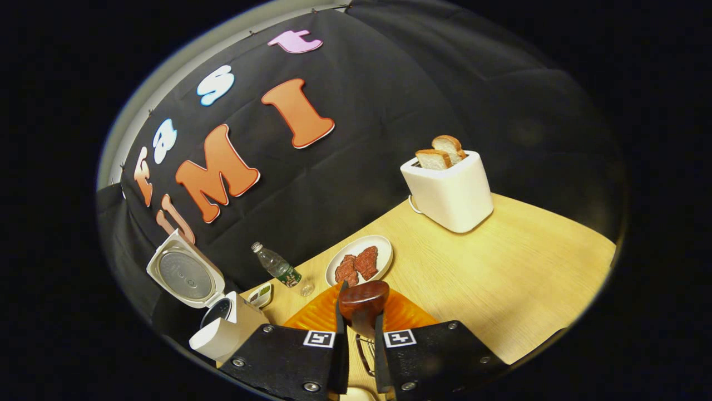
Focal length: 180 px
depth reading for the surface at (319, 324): 79 mm
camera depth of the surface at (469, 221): 320 mm
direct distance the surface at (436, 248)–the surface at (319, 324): 354 mm
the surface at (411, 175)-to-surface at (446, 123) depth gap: 215 mm
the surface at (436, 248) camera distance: 368 mm
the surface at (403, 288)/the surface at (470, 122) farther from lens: the surface at (470, 122)
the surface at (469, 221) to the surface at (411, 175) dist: 177 mm
